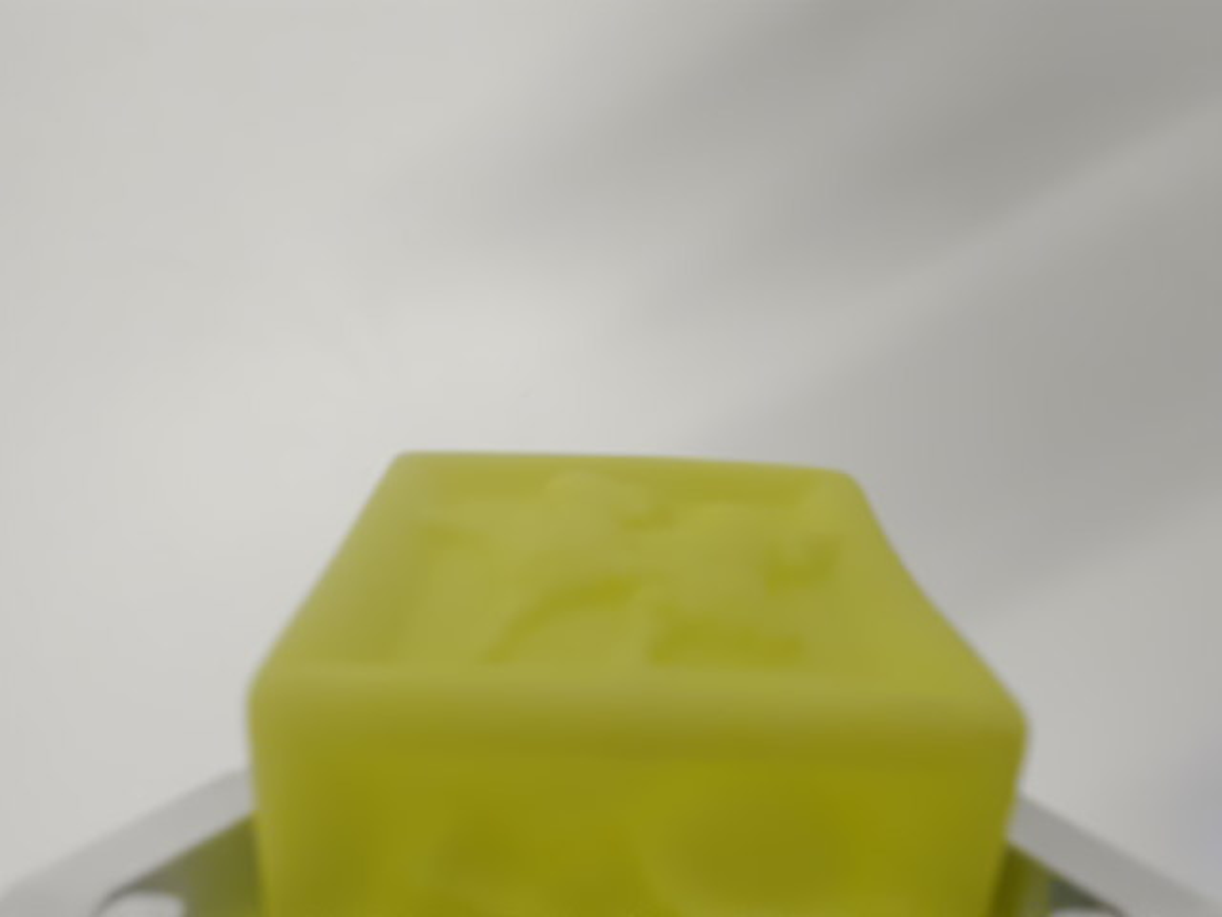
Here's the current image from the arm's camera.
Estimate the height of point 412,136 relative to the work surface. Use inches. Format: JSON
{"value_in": 0.0}
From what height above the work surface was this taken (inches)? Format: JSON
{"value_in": 14.1}
